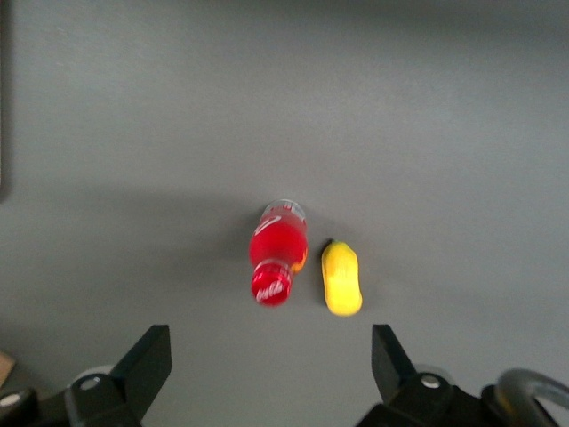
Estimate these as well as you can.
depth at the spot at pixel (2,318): 17 inches
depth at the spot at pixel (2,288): 17 inches
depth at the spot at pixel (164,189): 15 inches
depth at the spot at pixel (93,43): 14 inches
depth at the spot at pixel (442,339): 17 inches
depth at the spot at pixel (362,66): 14 inches
